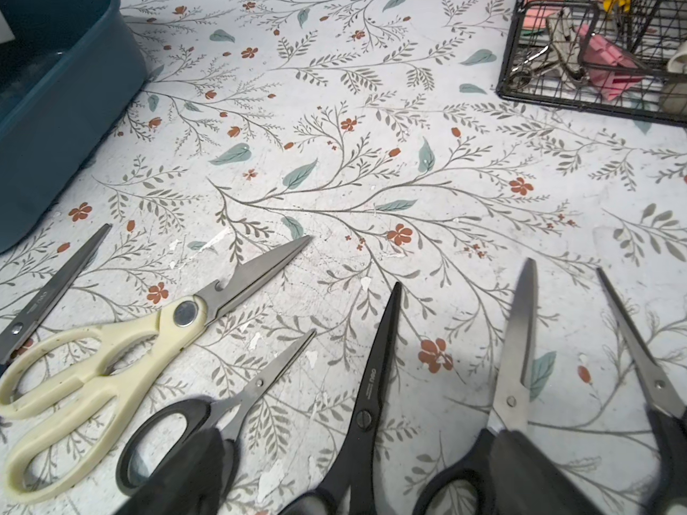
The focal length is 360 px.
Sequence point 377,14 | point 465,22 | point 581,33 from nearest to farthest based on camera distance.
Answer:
point 581,33 < point 465,22 < point 377,14

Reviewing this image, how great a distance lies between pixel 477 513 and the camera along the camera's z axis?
0.165 meters

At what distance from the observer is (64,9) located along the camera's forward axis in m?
0.332

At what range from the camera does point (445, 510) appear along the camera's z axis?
17.2 cm

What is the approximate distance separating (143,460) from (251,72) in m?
0.299

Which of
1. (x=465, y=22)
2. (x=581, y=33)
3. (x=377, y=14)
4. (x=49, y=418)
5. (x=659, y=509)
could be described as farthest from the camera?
(x=377, y=14)

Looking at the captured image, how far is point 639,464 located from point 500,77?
242 millimetres

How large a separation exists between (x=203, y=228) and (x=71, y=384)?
11.4 cm

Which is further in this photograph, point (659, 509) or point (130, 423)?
point (130, 423)

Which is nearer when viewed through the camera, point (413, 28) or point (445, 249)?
point (445, 249)

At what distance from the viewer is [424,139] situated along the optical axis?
0.274m

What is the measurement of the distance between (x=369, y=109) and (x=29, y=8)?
32.6 centimetres

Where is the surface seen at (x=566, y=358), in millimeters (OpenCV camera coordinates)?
(121, 51, 192)

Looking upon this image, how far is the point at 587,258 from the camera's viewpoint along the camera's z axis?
0.214 m

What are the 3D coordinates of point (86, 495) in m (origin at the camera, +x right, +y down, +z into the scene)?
(-0.134, 0.115, 0.200)

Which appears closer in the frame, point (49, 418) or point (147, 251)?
point (49, 418)

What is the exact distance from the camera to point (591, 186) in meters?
0.235

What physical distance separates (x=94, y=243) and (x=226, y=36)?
23.5cm

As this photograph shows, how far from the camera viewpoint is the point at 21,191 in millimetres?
263

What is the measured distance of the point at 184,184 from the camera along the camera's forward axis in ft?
0.943

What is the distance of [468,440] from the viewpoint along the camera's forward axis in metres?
0.182

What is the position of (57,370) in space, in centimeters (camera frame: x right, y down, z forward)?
(-17.6, 6.5, 23.5)

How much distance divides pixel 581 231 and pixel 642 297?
4.8 centimetres
